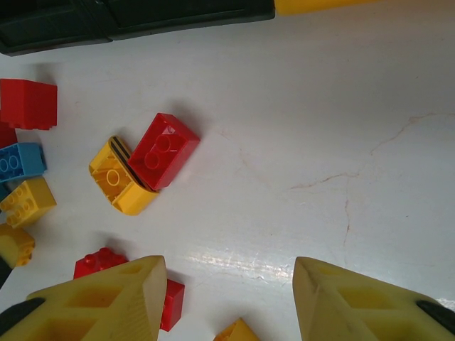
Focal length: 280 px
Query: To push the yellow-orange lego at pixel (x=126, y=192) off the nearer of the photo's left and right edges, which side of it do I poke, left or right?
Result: right
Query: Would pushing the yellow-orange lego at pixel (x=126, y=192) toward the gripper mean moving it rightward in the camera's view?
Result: yes
